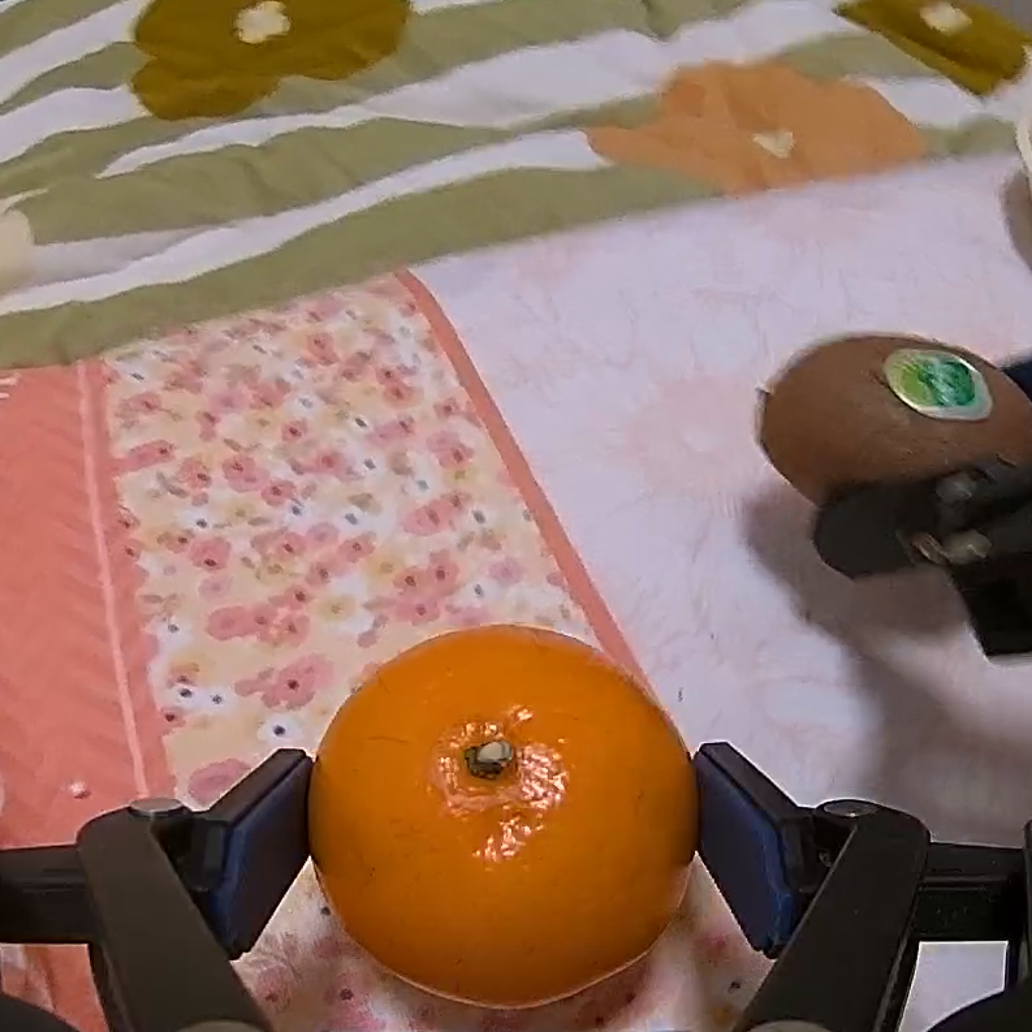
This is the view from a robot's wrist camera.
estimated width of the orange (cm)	5.5
